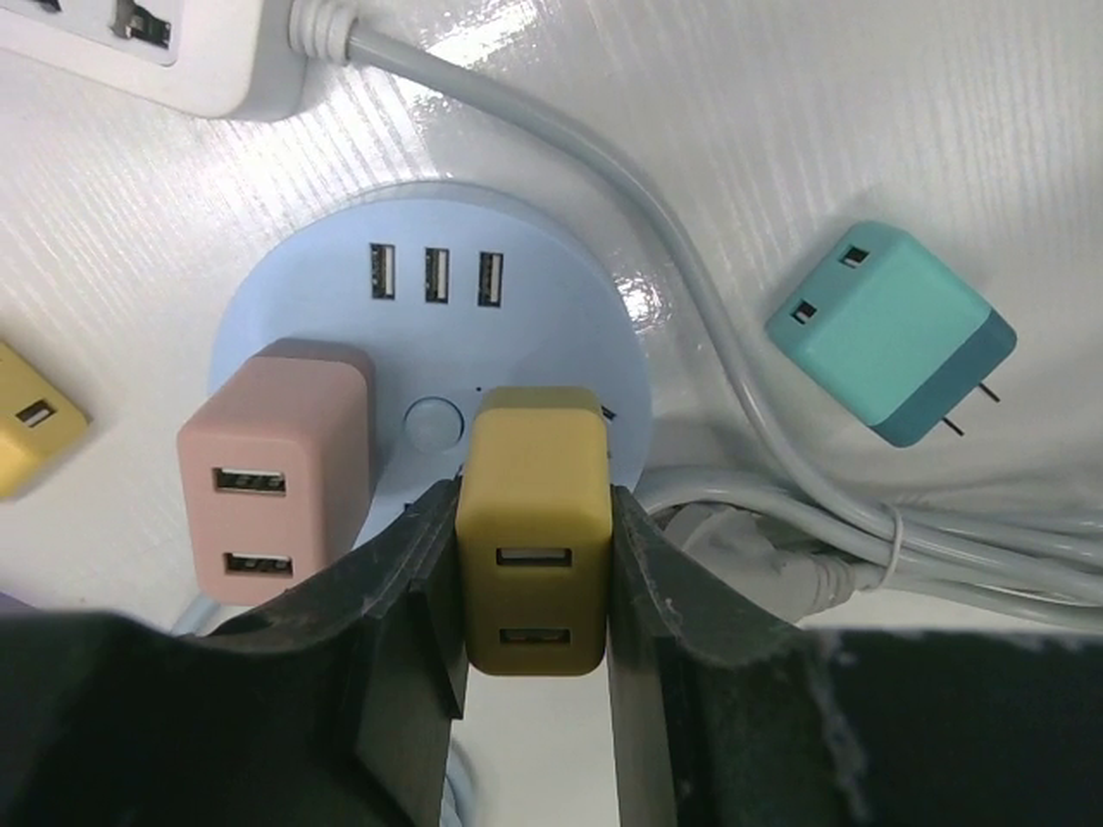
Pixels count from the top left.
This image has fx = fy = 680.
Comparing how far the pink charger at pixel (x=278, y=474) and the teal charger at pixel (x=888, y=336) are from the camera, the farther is the teal charger.
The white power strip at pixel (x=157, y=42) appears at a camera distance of 5 inches.
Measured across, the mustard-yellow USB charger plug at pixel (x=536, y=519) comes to 1 inch.
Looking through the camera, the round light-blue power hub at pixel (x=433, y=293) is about 6 inches away.
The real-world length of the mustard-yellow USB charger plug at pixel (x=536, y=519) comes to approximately 2 inches.
